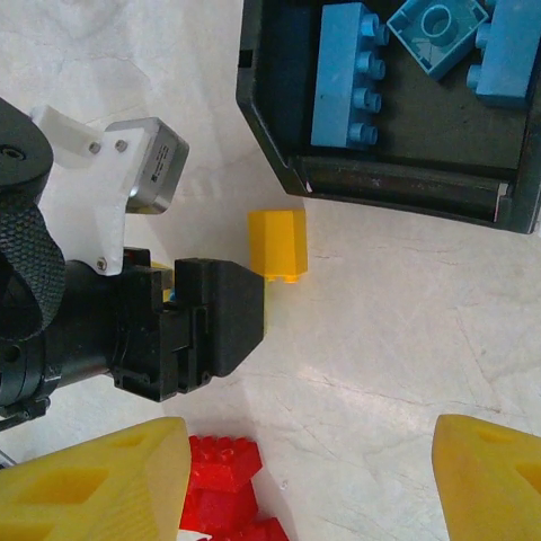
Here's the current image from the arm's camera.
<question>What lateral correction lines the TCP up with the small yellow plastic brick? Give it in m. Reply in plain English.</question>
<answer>Best guess: 0.017 metres left.</answer>
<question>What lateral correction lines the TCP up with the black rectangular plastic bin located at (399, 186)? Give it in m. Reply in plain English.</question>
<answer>Best guess: 0.041 metres right.</answer>
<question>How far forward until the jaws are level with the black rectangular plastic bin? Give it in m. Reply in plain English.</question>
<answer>The black rectangular plastic bin is 0.125 metres ahead.</answer>
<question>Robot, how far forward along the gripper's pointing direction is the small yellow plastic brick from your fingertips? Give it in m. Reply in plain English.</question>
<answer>0.173 metres in the pointing direction.</answer>
